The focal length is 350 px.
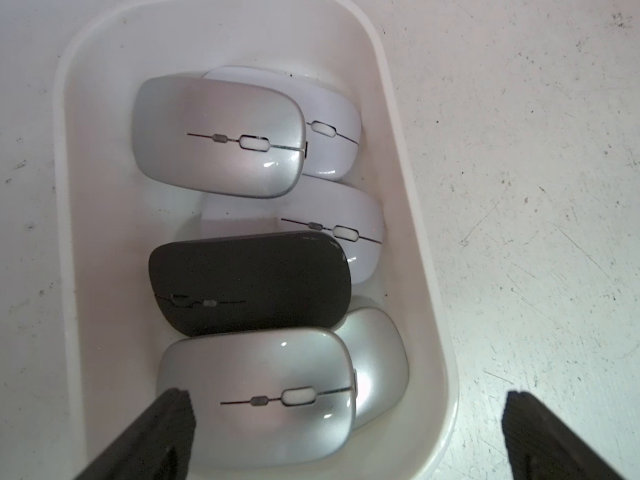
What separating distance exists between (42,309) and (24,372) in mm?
33

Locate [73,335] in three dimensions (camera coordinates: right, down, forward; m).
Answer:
(-0.101, 0.036, 0.160)

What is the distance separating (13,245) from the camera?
23.5cm

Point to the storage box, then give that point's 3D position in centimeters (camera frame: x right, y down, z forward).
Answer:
(103, 244), at (-10.6, 0.1, 18.7)

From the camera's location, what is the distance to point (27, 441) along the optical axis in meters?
0.220

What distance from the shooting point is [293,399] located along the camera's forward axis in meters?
0.169

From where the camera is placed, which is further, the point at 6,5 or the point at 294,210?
the point at 6,5

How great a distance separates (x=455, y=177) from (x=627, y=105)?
0.153 meters

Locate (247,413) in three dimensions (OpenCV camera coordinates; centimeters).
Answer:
(-3.3, 7.5, 17.3)

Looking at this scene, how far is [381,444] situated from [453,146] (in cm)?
18.0

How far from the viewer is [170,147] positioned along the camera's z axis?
0.200m

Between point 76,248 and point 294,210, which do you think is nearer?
point 76,248

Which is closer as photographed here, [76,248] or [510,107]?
[76,248]

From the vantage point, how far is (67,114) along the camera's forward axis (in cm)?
17.6

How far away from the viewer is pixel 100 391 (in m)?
0.168

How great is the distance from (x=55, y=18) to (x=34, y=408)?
0.235m

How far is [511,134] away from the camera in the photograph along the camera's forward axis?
0.772 ft

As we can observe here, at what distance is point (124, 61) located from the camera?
200 mm
